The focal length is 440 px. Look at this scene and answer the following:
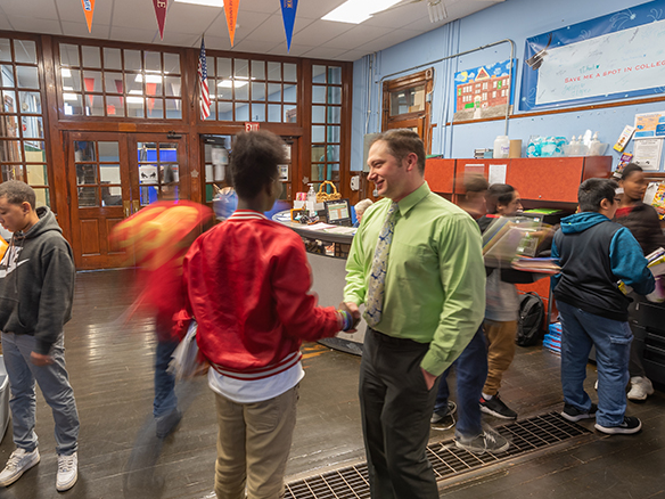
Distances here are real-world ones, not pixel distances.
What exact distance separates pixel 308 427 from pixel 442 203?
1.74 m

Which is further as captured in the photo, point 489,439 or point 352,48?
point 352,48

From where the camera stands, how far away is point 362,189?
805 centimetres

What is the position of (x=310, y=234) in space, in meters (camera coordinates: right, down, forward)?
(-0.23, -0.14, 3.78)

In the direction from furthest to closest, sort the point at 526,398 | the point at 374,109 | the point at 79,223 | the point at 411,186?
the point at 374,109 → the point at 79,223 → the point at 526,398 → the point at 411,186

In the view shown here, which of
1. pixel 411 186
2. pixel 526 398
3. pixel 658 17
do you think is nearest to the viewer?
pixel 411 186

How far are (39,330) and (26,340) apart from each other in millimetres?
183

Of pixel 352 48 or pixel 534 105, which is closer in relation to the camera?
pixel 534 105

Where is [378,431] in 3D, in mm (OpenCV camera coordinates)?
(154, 681, 1694)

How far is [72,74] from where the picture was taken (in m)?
5.81

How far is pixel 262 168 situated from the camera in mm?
1312

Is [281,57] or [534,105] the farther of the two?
[281,57]

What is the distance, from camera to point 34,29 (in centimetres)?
529

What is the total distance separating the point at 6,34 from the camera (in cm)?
533

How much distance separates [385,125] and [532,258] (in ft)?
15.5

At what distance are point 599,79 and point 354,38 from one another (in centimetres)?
334

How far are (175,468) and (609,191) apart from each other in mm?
2856

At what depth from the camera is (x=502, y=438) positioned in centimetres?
271

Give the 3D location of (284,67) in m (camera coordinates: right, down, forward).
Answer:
(-0.90, -3.15, 7.41)

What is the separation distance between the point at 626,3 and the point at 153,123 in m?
5.81

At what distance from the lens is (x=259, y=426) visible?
140cm

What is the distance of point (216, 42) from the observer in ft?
20.9

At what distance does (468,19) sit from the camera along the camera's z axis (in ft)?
18.9
